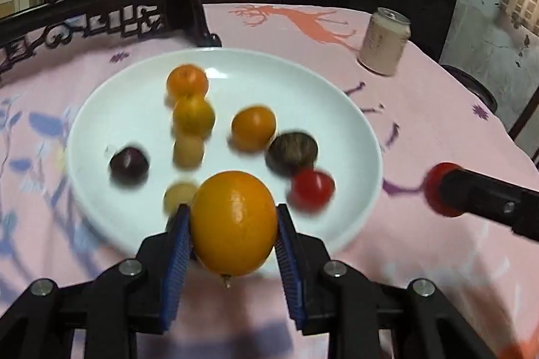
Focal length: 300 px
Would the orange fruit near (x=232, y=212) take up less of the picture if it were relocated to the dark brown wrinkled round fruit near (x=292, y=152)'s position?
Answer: yes
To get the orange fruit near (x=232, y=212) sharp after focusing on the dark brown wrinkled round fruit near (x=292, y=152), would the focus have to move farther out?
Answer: no
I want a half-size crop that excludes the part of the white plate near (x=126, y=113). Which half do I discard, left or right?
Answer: left
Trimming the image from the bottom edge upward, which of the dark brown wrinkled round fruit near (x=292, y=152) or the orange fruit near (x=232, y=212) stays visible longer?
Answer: the dark brown wrinkled round fruit
